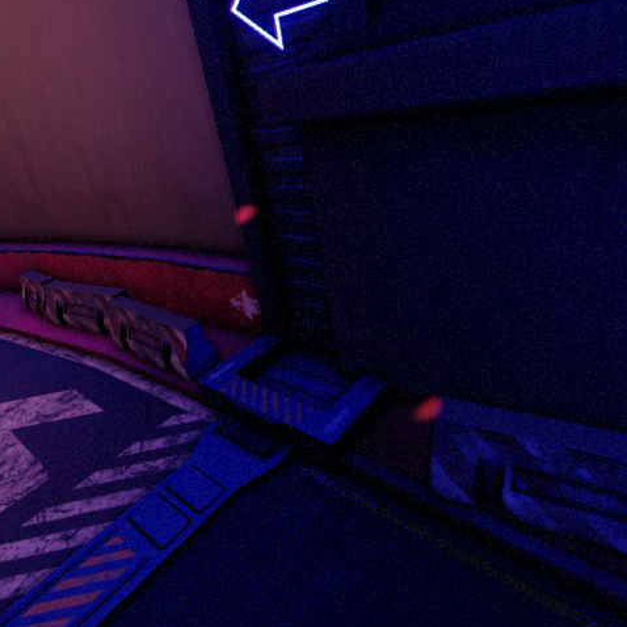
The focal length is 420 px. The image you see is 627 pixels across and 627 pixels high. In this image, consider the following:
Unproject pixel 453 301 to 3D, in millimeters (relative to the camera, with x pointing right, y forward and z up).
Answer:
(1473, 4375, 139)

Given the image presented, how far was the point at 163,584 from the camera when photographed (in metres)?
4.09

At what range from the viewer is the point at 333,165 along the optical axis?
4.55 m

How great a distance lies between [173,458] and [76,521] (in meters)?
1.18

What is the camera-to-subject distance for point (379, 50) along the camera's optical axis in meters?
3.50

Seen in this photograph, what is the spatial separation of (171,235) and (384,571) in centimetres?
737

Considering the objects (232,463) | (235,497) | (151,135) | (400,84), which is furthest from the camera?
(151,135)

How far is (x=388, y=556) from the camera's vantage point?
3948 millimetres

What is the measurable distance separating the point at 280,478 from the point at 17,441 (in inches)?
165

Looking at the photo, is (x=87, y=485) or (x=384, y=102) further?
(x=87, y=485)

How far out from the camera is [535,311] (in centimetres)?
387

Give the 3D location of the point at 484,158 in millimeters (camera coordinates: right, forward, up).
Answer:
(1476, 3526, 1344)

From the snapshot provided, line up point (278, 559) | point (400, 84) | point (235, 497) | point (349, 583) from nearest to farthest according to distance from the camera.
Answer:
1. point (400, 84)
2. point (349, 583)
3. point (278, 559)
4. point (235, 497)

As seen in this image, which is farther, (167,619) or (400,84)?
(167,619)

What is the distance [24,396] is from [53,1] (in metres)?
7.05

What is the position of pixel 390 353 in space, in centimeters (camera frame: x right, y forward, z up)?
(98, 531, -50)

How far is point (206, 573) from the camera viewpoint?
411cm

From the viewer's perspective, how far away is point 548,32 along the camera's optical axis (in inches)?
104

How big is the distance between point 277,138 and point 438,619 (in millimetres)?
5291

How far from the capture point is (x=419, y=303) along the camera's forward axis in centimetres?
467

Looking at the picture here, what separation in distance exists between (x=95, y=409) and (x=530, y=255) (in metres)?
6.50

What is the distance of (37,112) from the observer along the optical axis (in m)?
9.20
